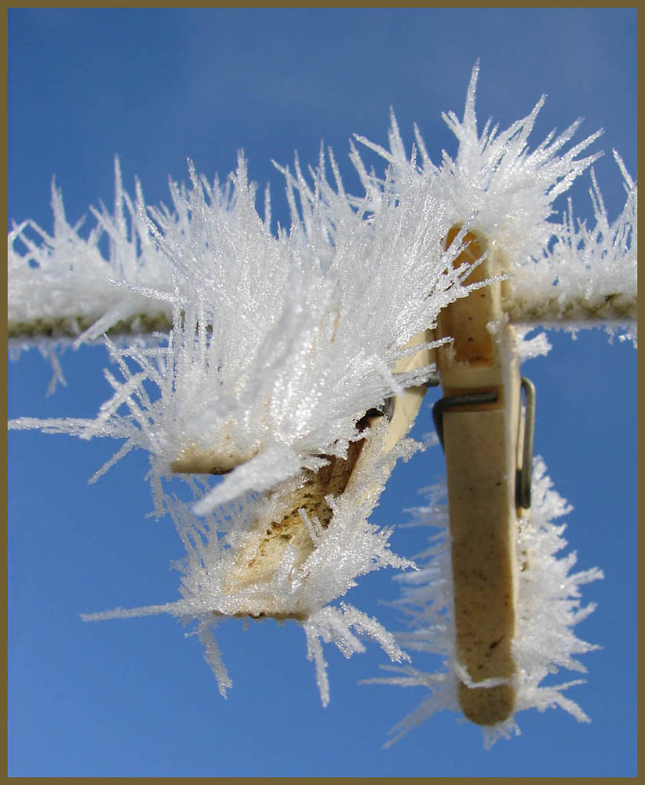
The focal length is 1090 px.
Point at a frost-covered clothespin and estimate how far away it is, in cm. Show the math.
Pixel: (484, 482)
Edges: (476, 235), (488, 721)
Size in the image = sqrt((488 - 476)**2 + (721 - 235)**2) = 486 px
Physical size ~ 7.3 cm
Distance from the camera = focal length * physical size / size in the image = 1090 * 7.3 / 486 = 16.4 cm
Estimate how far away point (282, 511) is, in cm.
11.9
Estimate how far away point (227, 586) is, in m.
0.110
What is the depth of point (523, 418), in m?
0.176
